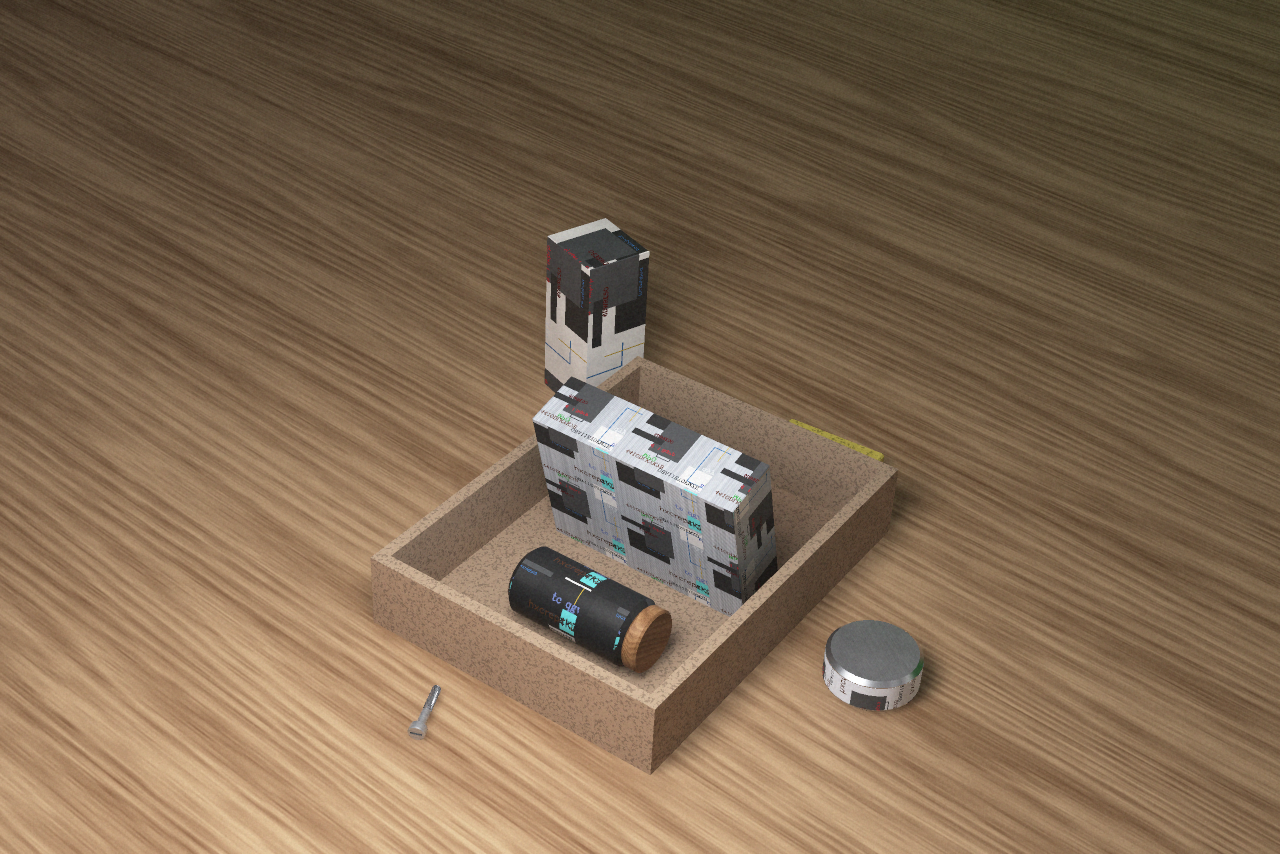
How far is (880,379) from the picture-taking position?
2.003 m

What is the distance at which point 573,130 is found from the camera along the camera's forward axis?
95.82 inches

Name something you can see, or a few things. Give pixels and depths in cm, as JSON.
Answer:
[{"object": "bolt", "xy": [419, 725], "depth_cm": 153.8}, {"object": "box", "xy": [593, 303], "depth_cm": 183.8}]

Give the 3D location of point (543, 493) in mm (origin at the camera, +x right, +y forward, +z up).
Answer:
(-93, 1803, -64)

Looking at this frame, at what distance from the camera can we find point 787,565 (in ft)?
5.351

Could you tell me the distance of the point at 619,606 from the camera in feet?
5.222

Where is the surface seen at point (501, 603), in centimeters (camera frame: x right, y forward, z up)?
(-12.5, 168.1, -15.9)

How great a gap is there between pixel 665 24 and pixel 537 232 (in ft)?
2.065

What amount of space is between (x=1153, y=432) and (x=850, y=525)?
43.2cm

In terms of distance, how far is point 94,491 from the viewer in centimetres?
178.8

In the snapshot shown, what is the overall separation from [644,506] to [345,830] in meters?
0.382

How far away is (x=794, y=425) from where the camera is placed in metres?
1.800

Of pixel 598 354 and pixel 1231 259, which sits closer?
pixel 598 354

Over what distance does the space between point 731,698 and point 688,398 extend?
36.3cm

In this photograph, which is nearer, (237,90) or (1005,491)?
(1005,491)

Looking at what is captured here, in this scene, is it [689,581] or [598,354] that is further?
[598,354]

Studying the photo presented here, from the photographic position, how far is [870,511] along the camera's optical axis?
68.10 inches

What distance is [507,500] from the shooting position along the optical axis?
5.740ft
